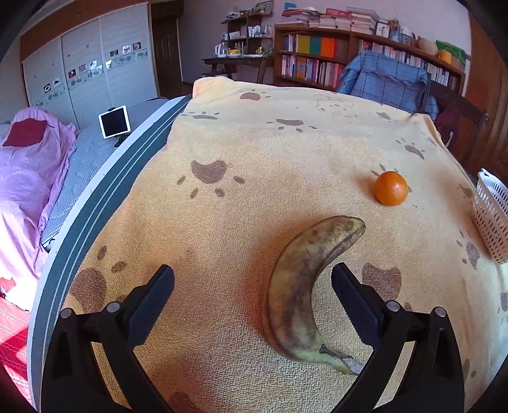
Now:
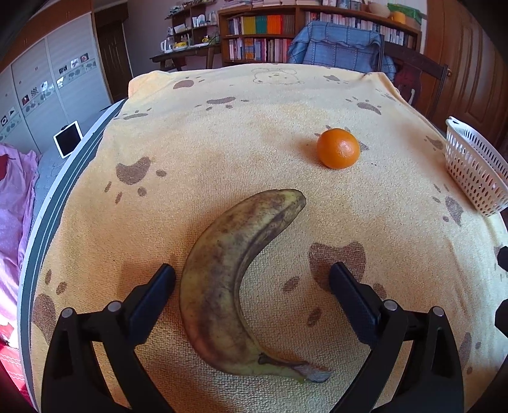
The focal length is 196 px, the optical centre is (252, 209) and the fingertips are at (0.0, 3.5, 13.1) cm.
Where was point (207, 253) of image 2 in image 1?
[297, 258]
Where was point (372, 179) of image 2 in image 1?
[412, 218]
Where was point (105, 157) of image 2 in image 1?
[178, 150]
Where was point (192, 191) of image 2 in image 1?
[270, 203]
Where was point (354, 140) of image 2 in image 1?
[405, 184]
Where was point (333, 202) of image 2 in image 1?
[383, 233]
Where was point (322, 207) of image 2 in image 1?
[374, 235]
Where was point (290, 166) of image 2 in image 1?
[352, 196]
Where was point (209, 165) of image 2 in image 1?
[285, 183]
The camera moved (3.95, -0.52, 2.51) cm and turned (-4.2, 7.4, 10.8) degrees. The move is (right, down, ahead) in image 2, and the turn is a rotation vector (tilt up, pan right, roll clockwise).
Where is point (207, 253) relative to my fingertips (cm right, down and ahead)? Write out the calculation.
Match in image 1: (297, 258)
Lens distortion: small
Without the rotation = (297, 258) rotated by (4.2, -7.4, -10.8) degrees = (277, 236)
Disparity in x = 277 − 207 = 70 px
Pixels from centre = 277 − 252 = 25 px
Depth = (focal length × move right − pixels from centre × move ahead) ÷ disparity = (196 × 3.95 − 25 × 2.51) ÷ 70 = (774.2 − 62.75) ÷ 70 = 711.45 ÷ 70 = 10.2 cm
Right of the camera ≈ -2.5 cm
Down from the camera ≈ 2.4 cm
Offset = (right, down, depth) − fingertips = (-2.5, 2.4, 10.2) − (0.0, 3.5, 13.1) = (-2.5, -1.1, -2.9) cm
Between the fingers? maybe
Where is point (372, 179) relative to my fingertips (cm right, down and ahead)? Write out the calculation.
Match in image 1: (412, 218)
Lens distortion: too large to triangulate
Depth by eye ≈ 16.2 cm
Right of the camera ≈ 11.6 cm
Down from the camera ≈ -2.9 cm
Offset = (right, down, depth) − fingertips = (11.6, -2.9, 16.2) − (0.0, 3.5, 13.1) = (11.6, -6.4, 3.1) cm
Between the fingers? no
